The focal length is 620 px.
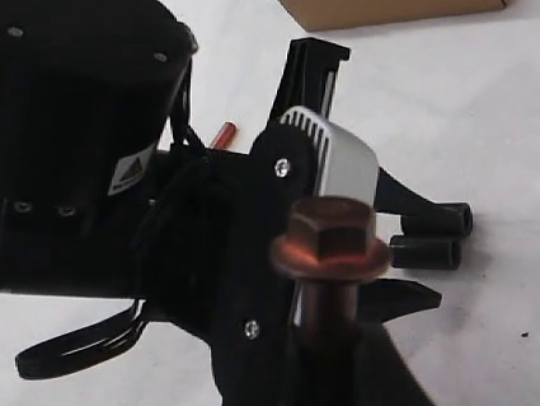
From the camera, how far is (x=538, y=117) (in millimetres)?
315

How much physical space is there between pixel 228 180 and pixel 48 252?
6.0 cm

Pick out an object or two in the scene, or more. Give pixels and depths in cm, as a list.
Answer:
- bolt [328, 252]: 9.2 cm

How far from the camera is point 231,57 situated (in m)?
0.47

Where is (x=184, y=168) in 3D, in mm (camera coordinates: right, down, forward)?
(-29, -12, 214)

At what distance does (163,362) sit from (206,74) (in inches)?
8.41

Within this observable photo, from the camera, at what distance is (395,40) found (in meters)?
0.39

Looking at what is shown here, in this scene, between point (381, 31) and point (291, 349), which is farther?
point (381, 31)

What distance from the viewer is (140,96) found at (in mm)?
168

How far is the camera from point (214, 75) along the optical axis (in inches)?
18.54

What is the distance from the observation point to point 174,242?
0.705 ft

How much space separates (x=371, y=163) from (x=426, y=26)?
247 mm

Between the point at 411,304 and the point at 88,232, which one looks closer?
the point at 88,232

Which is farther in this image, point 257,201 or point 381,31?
point 381,31

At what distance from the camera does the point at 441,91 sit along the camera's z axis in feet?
1.16

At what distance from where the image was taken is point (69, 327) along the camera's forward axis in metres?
0.45

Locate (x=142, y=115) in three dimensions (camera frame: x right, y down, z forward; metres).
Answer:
(-0.035, -0.024, 0.173)

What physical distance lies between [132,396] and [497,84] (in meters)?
0.28
